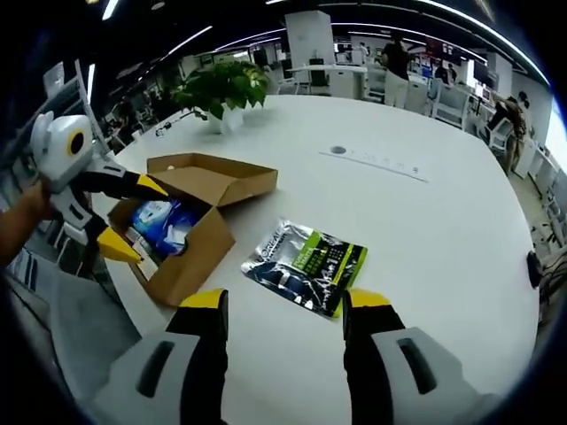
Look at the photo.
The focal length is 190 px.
What depth would a depth sensor at the camera report for the flat green-and-silver pouch at (306, 257), in cm? Just the number.
=> 27.3
checking depth order, the potted plant at (221, 88) or the tabletop at (425, 239) nearer the camera?
=> tabletop
Depth to point (263, 206), please. (Unit: cm) Just the number.
=> 36.1
Distance of the shoe box at (197, 260) from the lens, in cm? Just the number.
=> 23.9
Please report the distance between the lens and point (310, 208). (Unit: cm) Just the number.
=> 34.2
Distance of point (273, 57) from the lens, in cm? Just the number.
=> 441.1
What depth would a depth sensor at the camera report for point (385, 294), in cm? Just the number.
=> 21.3
